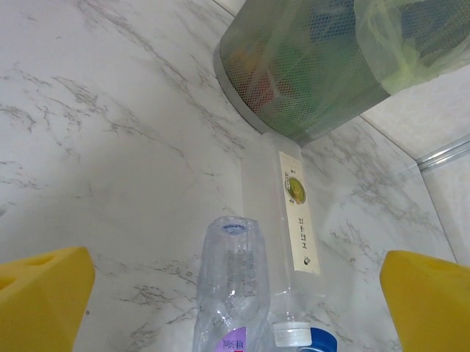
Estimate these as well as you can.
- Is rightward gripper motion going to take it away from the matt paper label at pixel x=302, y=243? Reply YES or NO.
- NO
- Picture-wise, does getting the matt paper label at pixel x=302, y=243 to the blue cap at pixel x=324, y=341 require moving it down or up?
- down
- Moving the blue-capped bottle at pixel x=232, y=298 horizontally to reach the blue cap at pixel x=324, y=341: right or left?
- right
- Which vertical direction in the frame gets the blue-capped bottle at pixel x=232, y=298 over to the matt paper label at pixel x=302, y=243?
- up
